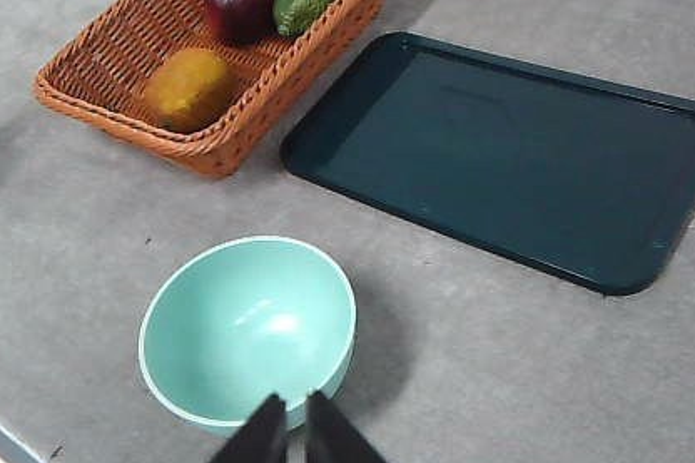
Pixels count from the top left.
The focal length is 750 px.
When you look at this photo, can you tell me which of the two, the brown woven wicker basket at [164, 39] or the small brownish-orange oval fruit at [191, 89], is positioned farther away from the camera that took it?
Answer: the brown woven wicker basket
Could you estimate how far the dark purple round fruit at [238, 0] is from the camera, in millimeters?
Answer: around 596 mm
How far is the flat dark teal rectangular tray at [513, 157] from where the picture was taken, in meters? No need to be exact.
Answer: around 0.50 m
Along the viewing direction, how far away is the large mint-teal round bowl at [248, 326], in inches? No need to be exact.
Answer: around 18 in
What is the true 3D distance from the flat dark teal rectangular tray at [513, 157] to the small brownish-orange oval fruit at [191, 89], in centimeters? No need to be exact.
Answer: around 23 cm
